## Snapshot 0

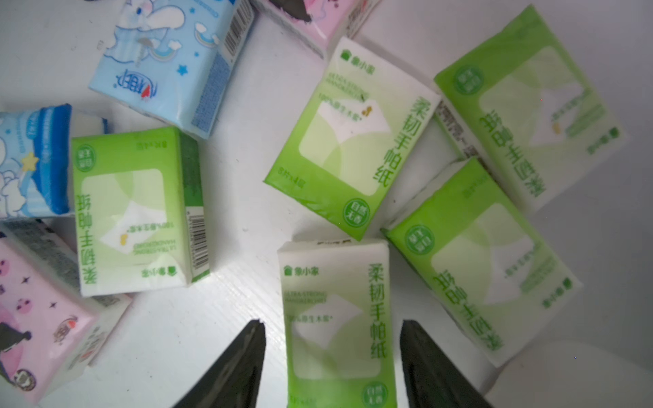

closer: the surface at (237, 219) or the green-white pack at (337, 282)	the green-white pack at (337, 282)
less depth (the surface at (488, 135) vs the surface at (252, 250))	the surface at (488, 135)
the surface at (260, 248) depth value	5.2 inches
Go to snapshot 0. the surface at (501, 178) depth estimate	4.1 inches
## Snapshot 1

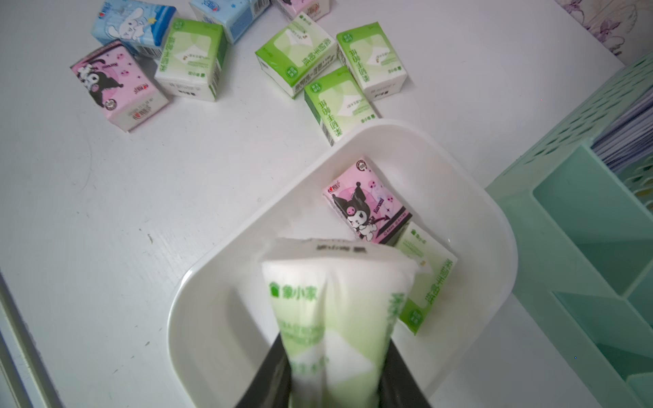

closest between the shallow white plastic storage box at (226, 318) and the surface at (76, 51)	the shallow white plastic storage box at (226, 318)
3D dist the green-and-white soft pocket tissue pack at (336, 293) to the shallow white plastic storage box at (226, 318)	7.4 inches
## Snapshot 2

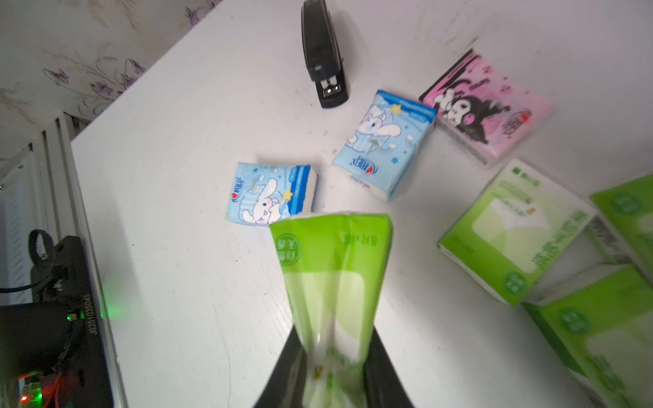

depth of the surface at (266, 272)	8.1 inches
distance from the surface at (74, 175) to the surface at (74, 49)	6.5 inches
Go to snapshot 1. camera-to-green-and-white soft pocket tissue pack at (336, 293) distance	2.6 inches
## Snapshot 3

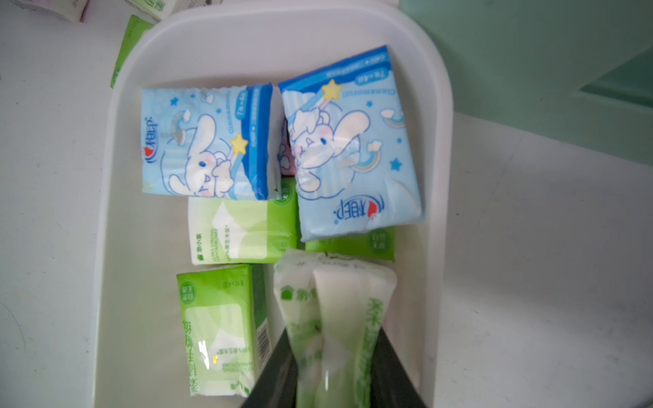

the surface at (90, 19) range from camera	8.0 inches
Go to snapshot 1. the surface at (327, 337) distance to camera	2.8 inches
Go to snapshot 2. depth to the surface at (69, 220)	11.6 inches
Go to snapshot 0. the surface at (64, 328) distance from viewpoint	4.3 inches
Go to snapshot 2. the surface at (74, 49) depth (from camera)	12.6 inches
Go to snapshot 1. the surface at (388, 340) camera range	2.9 inches
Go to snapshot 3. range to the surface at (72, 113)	8.1 inches
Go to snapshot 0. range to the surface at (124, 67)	4.3 inches
